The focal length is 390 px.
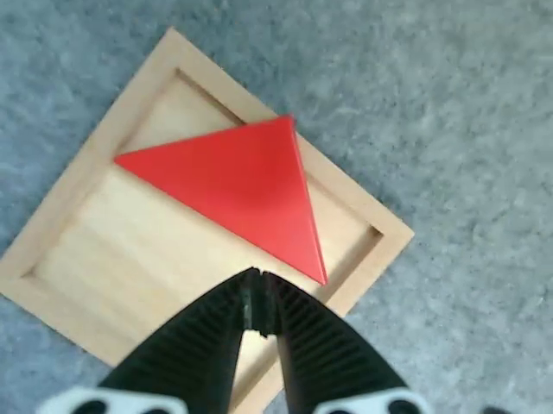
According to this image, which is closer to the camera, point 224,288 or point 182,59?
point 224,288

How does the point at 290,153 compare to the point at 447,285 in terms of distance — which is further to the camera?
the point at 447,285

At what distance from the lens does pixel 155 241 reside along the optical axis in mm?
160

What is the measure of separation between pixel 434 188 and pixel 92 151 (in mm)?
136

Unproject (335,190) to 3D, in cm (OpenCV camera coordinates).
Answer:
(1.9, -0.7, 15.5)

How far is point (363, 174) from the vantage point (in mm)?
161

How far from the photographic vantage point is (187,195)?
149 mm

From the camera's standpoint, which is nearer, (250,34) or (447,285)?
(250,34)

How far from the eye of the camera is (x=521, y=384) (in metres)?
0.18

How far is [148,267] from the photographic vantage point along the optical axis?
0.16m

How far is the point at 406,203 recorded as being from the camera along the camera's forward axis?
164 millimetres

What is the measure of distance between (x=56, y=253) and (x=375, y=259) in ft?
0.43

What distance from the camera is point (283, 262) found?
0.538 feet

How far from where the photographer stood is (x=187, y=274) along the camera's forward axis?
16.3cm

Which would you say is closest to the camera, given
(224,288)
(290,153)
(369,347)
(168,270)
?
(369,347)

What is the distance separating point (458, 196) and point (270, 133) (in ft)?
0.28

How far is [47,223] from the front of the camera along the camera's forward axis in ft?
0.50

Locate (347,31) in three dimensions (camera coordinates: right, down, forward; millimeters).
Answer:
(24, -68, 152)

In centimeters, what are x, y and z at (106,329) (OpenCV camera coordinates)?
(-7.4, 5.0, 16.1)

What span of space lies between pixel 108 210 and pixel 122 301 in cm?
3.9

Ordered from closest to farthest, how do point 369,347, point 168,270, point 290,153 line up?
1. point 369,347
2. point 290,153
3. point 168,270

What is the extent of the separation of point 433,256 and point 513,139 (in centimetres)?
5.9
